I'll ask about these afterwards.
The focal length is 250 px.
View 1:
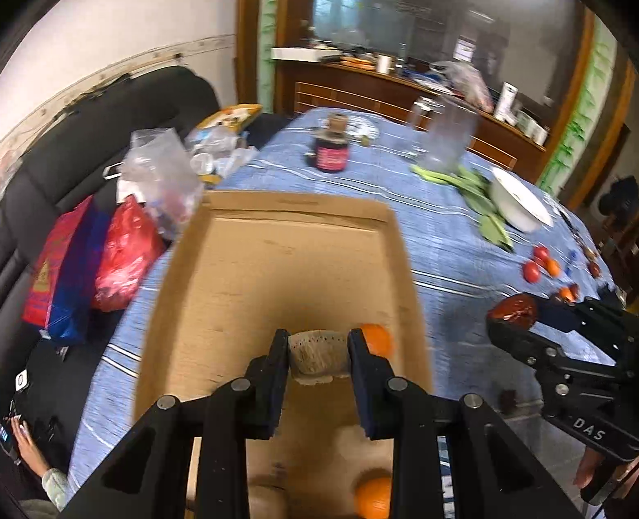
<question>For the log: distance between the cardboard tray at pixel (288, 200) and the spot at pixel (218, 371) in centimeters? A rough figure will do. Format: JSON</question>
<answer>{"result_cm": 18}</answer>
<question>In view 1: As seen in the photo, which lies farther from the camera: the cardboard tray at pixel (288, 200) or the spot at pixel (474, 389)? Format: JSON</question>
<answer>{"result": "cardboard tray at pixel (288, 200)"}</answer>
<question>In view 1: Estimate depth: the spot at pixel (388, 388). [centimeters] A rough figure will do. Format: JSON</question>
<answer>{"result_cm": 7}</answer>
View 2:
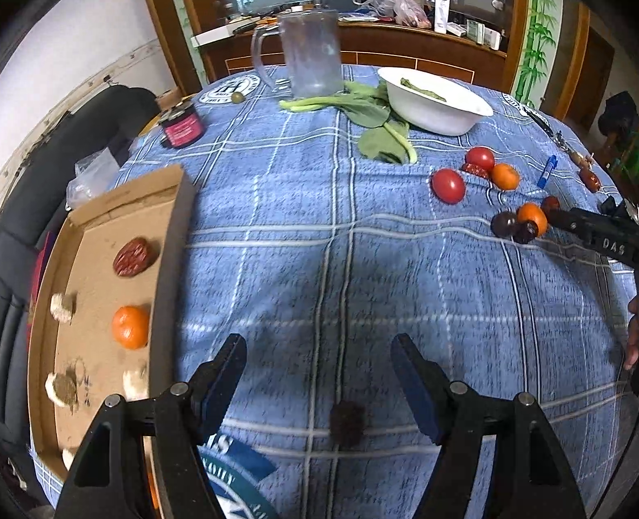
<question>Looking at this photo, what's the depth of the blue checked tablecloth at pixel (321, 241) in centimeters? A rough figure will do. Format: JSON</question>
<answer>{"result_cm": 19}</answer>
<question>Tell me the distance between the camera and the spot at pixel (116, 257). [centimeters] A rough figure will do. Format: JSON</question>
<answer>{"result_cm": 17}</answer>
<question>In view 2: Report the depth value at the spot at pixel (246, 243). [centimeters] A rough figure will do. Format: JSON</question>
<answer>{"result_cm": 19}</answer>
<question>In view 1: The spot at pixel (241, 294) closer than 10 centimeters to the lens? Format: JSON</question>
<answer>{"result": false}</answer>
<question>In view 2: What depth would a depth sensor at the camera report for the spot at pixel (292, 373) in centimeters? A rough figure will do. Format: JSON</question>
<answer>{"result_cm": 14}</answer>
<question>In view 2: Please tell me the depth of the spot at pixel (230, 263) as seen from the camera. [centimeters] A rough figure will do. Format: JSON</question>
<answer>{"result_cm": 19}</answer>
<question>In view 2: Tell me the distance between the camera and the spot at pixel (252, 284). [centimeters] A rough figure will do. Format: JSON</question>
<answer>{"result_cm": 18}</answer>
